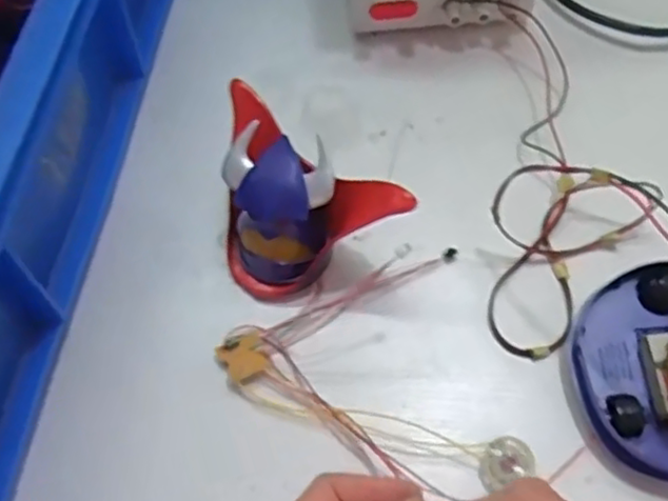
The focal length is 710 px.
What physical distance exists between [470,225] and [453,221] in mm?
10

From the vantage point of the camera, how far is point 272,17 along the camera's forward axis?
511mm

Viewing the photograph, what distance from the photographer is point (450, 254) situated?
0.421m

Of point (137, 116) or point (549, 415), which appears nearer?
point (549, 415)

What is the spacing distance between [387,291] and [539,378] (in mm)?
96

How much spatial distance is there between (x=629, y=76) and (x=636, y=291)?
17.2 centimetres

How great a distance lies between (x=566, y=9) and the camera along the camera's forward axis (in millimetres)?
506

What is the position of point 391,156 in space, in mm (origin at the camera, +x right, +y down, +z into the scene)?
(37, -61, 460)

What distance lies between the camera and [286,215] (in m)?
0.380

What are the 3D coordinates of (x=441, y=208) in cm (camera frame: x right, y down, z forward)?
(6.7, -2.6, 44.0)

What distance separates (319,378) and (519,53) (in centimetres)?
27.1

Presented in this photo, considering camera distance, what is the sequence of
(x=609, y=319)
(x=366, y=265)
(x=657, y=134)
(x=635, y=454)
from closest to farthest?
1. (x=635, y=454)
2. (x=609, y=319)
3. (x=366, y=265)
4. (x=657, y=134)

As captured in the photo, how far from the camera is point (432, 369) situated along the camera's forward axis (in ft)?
1.279

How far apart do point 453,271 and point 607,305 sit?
0.282ft

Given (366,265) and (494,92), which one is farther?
(494,92)

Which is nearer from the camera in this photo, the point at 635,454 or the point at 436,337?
the point at 635,454

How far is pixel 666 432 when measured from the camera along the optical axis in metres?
0.354

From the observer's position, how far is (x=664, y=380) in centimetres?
35.2

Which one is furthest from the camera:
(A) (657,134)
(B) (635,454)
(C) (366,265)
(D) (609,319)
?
(A) (657,134)

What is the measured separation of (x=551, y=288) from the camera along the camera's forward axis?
410 mm

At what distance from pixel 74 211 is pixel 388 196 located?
0.596ft

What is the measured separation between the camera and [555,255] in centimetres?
41.9

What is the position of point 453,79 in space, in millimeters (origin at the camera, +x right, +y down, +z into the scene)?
(82, -117, 485)
